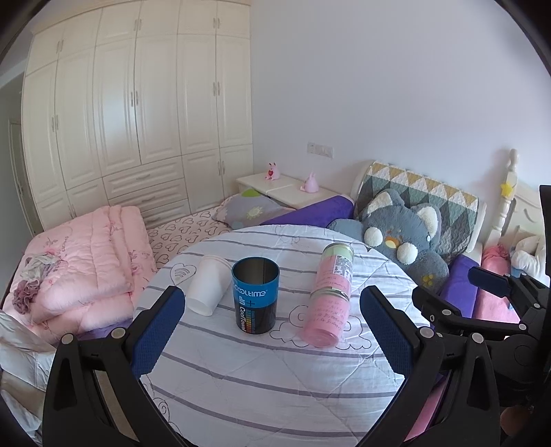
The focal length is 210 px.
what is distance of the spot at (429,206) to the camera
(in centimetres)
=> I'd estimate 74.5 centimetres.
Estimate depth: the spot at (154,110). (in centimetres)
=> Around 144.8 centimetres.
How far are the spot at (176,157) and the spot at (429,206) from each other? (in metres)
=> Roughly 1.947 metres.
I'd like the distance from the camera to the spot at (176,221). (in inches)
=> Roughly 61.6 inches.
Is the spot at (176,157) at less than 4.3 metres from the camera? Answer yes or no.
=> yes
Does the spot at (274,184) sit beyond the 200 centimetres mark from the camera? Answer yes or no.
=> no
